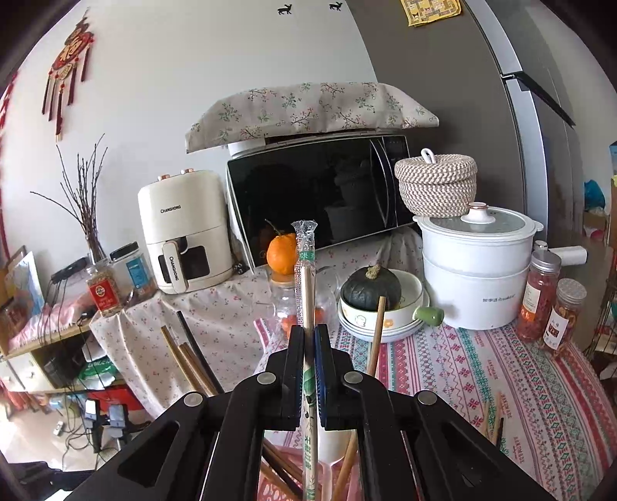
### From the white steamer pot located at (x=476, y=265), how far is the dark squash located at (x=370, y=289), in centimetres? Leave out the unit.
17

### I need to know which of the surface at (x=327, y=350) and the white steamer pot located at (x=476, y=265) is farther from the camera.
white steamer pot located at (x=476, y=265)

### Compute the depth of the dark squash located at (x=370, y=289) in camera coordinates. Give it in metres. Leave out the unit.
0.37

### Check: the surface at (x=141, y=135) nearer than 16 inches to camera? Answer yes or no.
no

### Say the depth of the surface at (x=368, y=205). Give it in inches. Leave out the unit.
22

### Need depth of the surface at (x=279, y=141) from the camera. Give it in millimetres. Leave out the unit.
447

